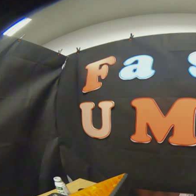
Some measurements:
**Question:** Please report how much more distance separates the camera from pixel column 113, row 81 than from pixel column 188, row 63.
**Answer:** Approximately 27.8cm.

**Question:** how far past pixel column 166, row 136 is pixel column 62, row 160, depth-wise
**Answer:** Depth difference is 54.5cm.

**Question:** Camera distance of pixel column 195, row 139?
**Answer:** The camera is 53.4cm from pixel column 195, row 139.

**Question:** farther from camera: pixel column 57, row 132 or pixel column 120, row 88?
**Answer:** Pixel column 57, row 132 is more distant.

